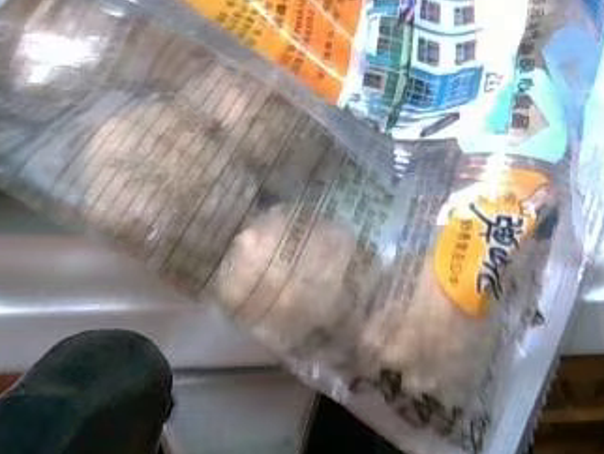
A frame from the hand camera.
Tell me the distance from the viewpoint to pixel 89,319. Use mm. Number only.

143

Estimate depth: pixel 256,6. Use mm. Number only.

166

the depth at pixel 559,254 in mm? Number only.

140

For this image, determine the depth of pixel 488,100. Use mm. Number only.

152

From the camera's viewpoint, is pixel 306,184 closer in than pixel 346,104? Reply YES or NO.

YES

Based on this photo, what's the distance between pixel 334,17 and pixel 306,184 in mm? Number only.

49

